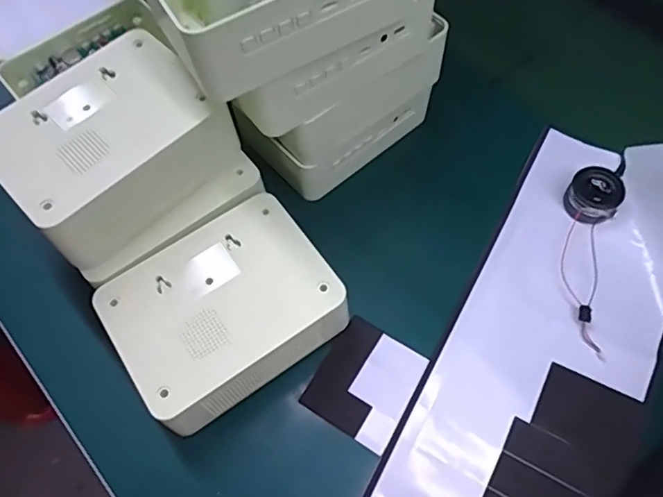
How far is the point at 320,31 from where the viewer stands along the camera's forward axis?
30.3cm

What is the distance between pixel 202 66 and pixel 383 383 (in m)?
0.232

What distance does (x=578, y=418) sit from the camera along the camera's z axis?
35.7 cm

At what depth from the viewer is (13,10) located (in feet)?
1.702

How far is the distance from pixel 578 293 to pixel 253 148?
0.837 feet

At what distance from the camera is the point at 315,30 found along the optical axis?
0.301m

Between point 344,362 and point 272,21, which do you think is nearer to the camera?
point 272,21

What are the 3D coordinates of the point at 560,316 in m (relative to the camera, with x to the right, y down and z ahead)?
(0.164, 0.049, 0.386)

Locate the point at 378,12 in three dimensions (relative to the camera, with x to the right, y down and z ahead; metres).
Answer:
(0.027, -0.138, 0.317)

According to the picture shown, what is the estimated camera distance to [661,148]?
400mm

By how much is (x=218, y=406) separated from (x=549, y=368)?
22.5 centimetres

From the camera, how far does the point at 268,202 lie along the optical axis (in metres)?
0.379

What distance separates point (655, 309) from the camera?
0.386m

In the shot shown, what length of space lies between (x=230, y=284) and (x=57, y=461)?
3.061 ft

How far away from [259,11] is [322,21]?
0.041 m

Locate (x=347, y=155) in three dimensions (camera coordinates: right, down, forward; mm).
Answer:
(13, -73, 425)

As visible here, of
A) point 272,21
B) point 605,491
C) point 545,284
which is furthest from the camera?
point 545,284

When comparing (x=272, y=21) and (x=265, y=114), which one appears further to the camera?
(x=265, y=114)

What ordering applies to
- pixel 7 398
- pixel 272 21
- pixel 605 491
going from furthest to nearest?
1. pixel 7 398
2. pixel 605 491
3. pixel 272 21

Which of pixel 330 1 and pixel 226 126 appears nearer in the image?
pixel 330 1

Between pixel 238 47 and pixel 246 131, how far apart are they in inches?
3.80

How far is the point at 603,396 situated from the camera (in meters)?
0.363

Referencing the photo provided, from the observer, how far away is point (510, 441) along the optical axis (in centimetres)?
35.0
